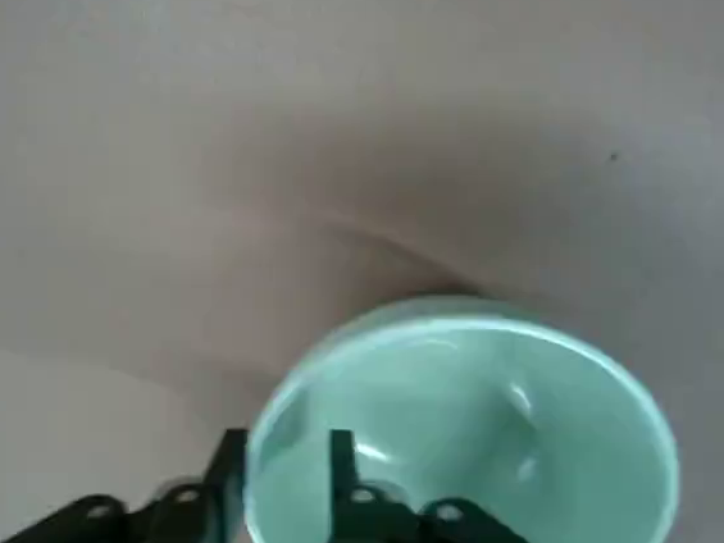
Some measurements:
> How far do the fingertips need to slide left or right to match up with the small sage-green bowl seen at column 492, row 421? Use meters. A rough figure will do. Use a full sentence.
Measured sideways from the fingers, the position of the small sage-green bowl seen at column 492, row 421 is 0.07 m right.
